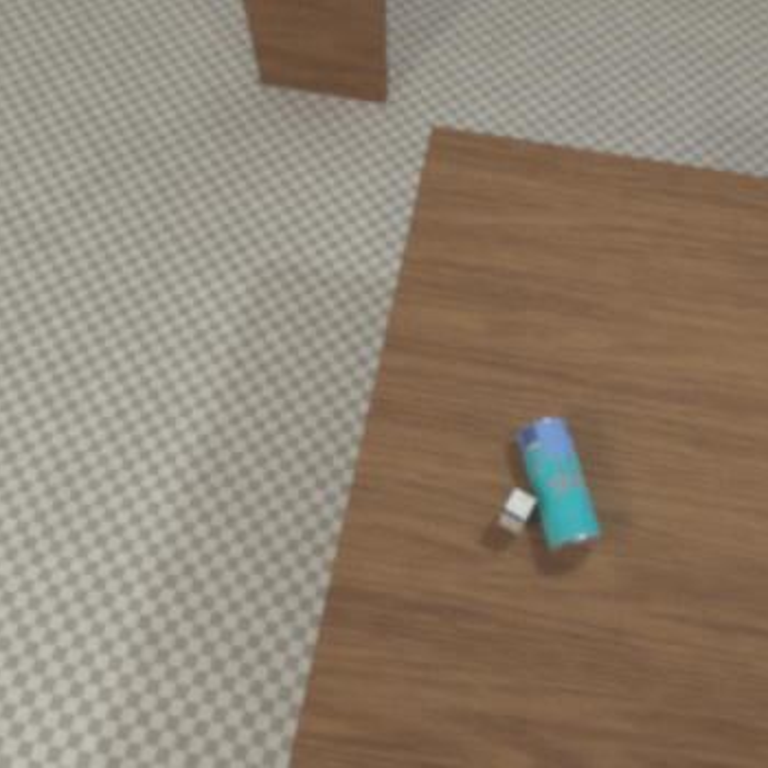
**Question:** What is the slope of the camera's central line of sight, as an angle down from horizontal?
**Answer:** about 65 deg

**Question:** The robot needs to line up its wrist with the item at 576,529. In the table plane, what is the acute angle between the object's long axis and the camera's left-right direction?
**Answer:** about 79 deg

